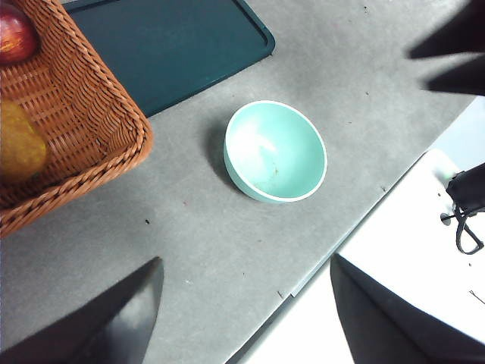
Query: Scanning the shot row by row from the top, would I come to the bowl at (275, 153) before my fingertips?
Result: yes
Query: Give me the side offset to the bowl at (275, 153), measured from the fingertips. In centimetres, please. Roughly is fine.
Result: right: 3
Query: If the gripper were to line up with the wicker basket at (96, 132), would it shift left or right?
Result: left
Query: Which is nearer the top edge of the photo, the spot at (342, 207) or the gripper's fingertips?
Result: the spot at (342, 207)
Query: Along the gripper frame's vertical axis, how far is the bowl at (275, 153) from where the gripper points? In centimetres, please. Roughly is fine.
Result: down: 5
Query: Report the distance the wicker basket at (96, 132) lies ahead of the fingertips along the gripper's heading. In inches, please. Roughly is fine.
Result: 9
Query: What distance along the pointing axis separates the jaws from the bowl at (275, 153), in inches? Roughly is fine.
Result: 12
